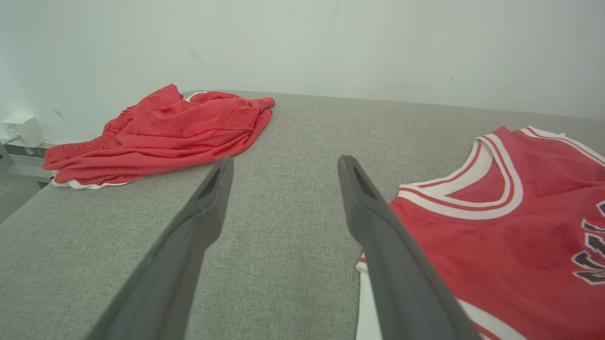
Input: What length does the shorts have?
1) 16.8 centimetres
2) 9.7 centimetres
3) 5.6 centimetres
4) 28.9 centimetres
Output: 4
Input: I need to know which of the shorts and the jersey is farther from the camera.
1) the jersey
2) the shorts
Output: 2
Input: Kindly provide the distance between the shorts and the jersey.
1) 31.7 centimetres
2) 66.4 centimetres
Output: 1
